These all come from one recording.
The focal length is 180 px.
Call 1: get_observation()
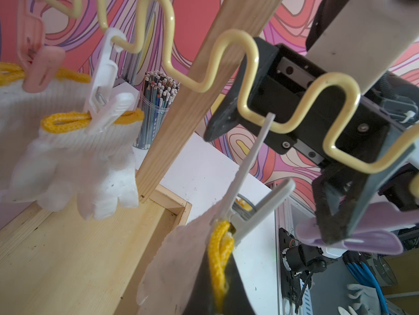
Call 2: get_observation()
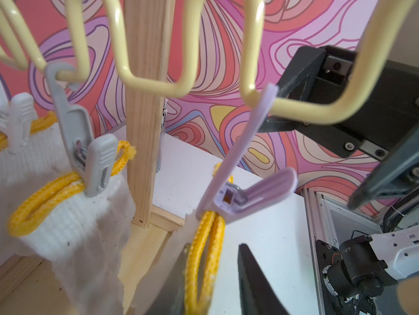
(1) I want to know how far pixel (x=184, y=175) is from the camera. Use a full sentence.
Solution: From where the picture was taken, pixel (x=184, y=175) is about 556 millimetres away.
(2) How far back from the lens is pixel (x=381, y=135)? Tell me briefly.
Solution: Pixel (x=381, y=135) sits 133 millimetres from the camera.
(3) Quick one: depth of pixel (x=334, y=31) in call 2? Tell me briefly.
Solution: The depth at pixel (x=334, y=31) in call 2 is 411 millimetres.
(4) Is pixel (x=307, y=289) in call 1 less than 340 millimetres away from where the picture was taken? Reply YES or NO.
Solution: NO
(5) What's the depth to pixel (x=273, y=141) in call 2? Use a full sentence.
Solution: Pixel (x=273, y=141) in call 2 appears at a camera distance of 617 millimetres.
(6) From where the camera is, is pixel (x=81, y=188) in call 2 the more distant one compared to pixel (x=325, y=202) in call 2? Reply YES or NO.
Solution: NO
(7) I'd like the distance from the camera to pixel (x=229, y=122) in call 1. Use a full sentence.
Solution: Pixel (x=229, y=122) in call 1 appears at a camera distance of 142 millimetres.
